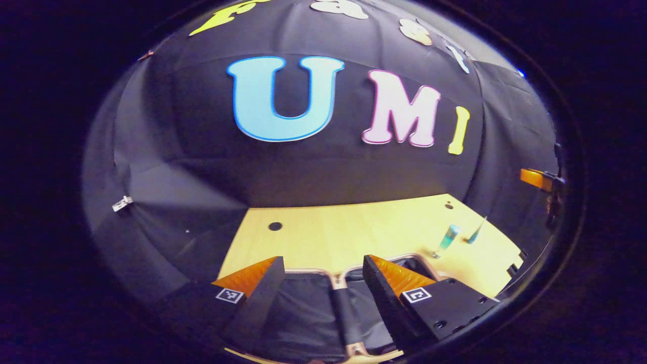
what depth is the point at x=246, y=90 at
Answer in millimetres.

337 mm.

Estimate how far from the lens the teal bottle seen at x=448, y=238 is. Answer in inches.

14.2 in.

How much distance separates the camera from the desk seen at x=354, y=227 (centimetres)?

58.2 cm.

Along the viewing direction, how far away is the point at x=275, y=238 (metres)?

0.521 m.

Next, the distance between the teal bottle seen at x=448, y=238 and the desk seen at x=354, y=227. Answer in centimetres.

34.7 cm.

